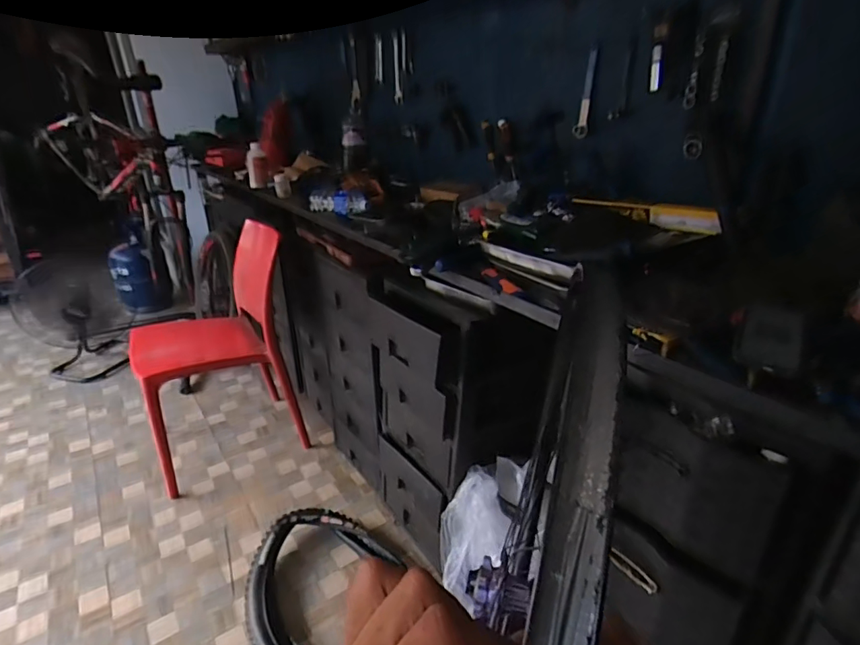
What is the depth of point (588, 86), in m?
1.095
